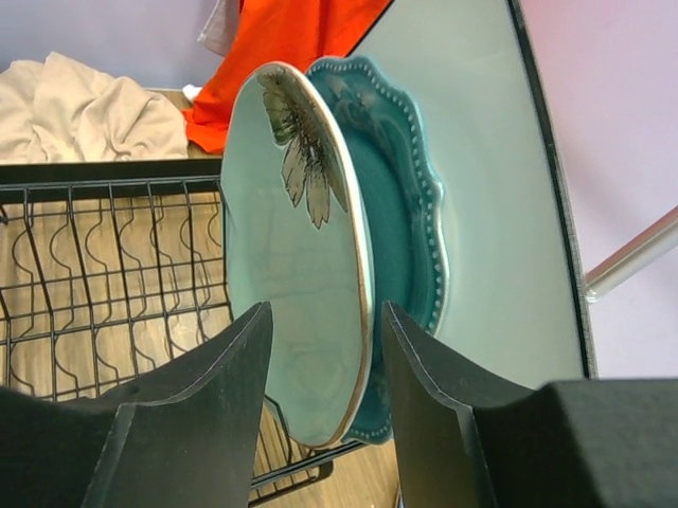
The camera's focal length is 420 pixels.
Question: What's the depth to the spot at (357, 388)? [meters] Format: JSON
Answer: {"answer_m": 0.162}

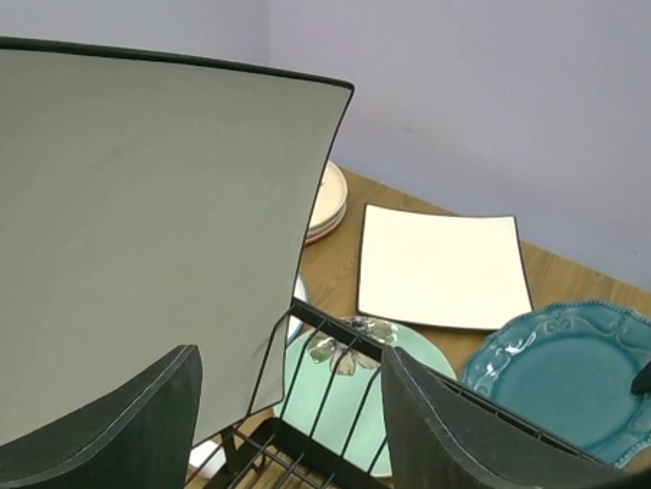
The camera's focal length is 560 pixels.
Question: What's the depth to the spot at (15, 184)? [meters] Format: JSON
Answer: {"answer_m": 0.170}

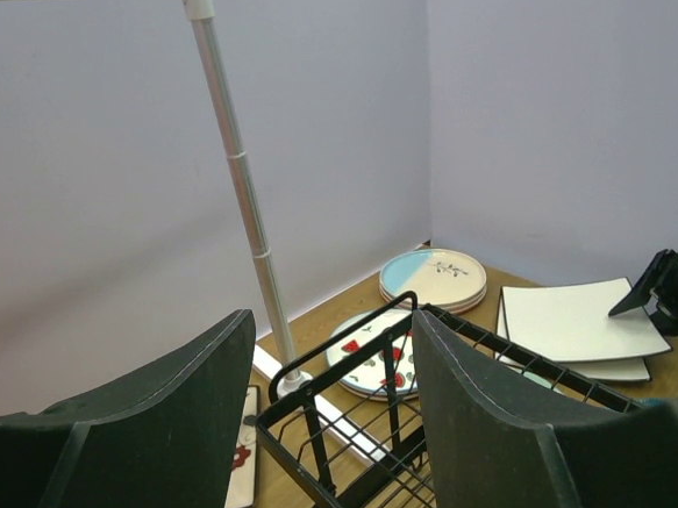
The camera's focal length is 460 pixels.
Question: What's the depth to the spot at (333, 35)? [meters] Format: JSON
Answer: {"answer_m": 0.768}

